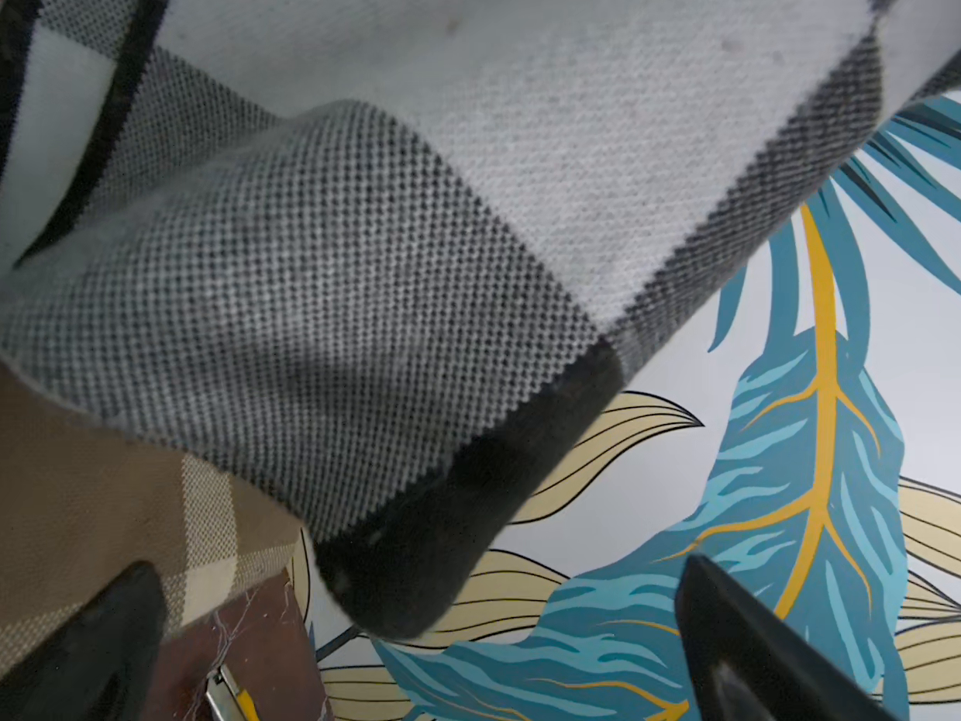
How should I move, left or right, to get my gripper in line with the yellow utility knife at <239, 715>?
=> left
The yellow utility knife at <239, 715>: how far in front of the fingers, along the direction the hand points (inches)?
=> 4.0
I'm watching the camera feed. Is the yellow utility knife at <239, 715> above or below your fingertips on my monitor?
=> below
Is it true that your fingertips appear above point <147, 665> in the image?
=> yes
